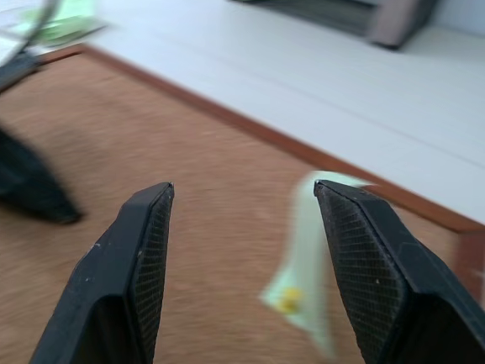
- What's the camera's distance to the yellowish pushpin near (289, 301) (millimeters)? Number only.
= 151
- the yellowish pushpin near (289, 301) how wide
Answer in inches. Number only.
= 0.4
